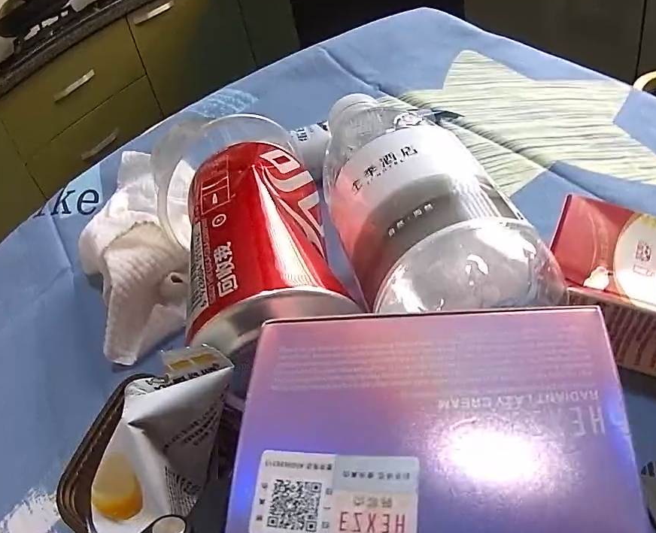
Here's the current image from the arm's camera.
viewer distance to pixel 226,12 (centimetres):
138.9
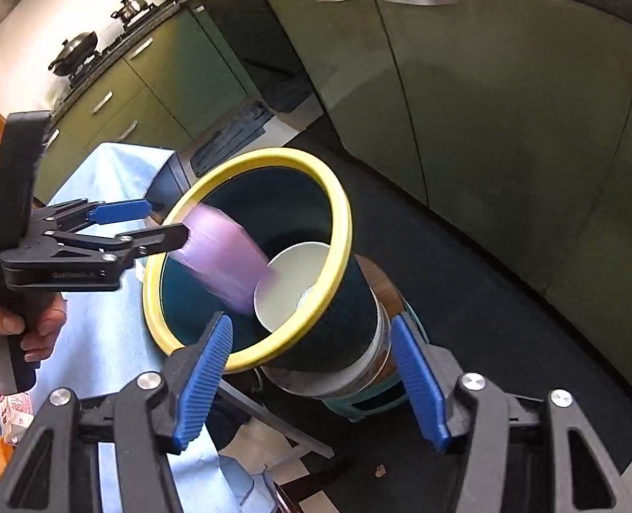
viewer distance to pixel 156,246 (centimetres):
18.4
